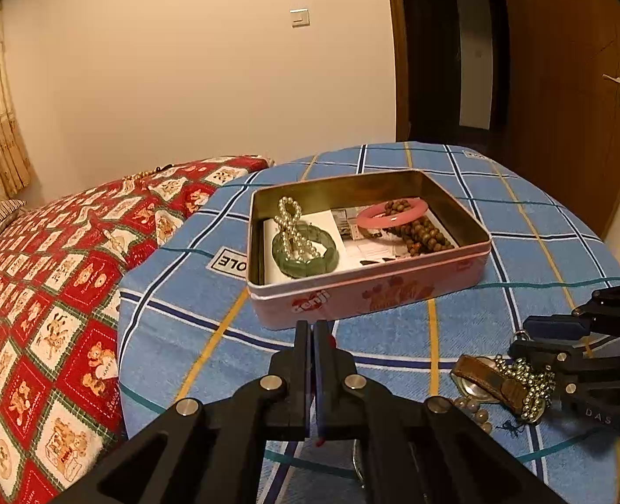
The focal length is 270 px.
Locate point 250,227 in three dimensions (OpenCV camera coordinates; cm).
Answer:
(-5.1, -2.2, 22.7)

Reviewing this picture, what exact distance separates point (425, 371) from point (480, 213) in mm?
227

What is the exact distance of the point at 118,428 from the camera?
153 mm

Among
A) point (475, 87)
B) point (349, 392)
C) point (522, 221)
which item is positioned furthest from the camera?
point (475, 87)

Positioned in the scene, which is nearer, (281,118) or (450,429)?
(450,429)

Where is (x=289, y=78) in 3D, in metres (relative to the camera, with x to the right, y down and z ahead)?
(-0.102, -0.869, 1.142)

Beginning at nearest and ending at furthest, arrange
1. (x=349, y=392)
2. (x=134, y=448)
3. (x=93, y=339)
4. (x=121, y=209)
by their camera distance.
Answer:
(x=134, y=448) < (x=349, y=392) < (x=93, y=339) < (x=121, y=209)

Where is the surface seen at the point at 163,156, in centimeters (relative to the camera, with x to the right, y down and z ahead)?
(-92.6, -60.9, 145.3)

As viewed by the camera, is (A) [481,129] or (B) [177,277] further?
(A) [481,129]

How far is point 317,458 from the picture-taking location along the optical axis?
11.6cm

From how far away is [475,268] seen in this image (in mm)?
192

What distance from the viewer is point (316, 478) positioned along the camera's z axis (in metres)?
0.11

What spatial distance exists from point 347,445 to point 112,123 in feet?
6.67

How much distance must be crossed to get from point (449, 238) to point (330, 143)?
124.3cm

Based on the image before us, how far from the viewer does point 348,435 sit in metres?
0.06

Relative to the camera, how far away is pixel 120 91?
115.1cm

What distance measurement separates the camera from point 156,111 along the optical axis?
1255 mm

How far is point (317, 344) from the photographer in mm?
100

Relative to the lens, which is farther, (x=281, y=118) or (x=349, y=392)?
(x=281, y=118)

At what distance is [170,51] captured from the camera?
102.7 cm

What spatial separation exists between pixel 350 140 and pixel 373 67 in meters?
0.42

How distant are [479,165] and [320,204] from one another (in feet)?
0.97

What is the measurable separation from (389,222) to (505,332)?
0.14 metres
